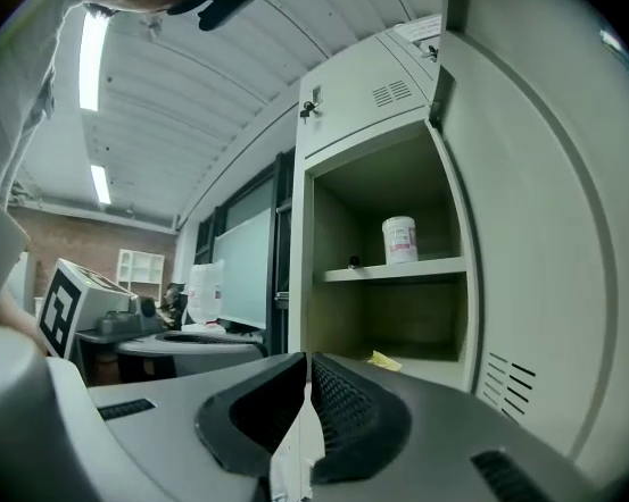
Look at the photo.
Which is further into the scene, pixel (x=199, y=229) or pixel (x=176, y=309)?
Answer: Pixel (x=199, y=229)
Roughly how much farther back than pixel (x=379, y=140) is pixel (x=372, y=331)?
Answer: 31.2 centimeters
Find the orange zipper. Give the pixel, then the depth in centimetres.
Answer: Not found
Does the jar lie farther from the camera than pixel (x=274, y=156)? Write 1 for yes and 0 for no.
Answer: 0
